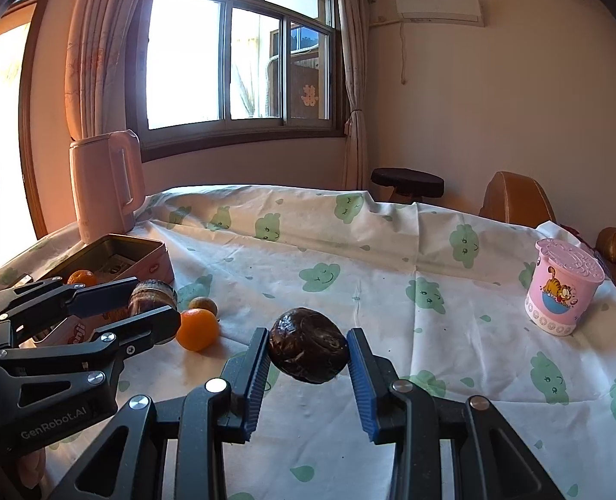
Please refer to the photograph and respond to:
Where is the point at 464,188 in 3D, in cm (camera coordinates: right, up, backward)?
(138.3, 56.5, -199.7)

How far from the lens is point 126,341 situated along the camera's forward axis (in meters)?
0.098

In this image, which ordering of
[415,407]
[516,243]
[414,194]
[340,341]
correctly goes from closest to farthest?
[415,407]
[340,341]
[516,243]
[414,194]

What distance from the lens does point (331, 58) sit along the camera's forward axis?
1861 mm

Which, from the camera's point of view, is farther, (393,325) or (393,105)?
(393,105)

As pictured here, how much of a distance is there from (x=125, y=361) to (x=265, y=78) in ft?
6.253

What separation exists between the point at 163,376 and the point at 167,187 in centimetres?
125.0

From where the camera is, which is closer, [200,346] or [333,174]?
[200,346]

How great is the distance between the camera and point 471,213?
2027 mm

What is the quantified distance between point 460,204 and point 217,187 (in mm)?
2243

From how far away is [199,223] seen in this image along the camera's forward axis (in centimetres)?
42.4

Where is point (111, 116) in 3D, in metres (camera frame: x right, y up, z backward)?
(-0.832, 0.589, -0.786)

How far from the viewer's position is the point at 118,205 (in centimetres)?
42.3

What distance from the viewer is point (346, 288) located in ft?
0.931

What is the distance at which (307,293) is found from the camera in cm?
27.6

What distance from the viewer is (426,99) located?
6.270 ft

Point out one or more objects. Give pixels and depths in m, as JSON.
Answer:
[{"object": "dark wrinkled fruit", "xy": [309, 350], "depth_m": 0.097}, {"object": "small brownish fruit", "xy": [203, 305], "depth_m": 0.224}, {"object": "tin", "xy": [140, 250], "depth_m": 0.311}]

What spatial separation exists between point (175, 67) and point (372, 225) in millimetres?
1430
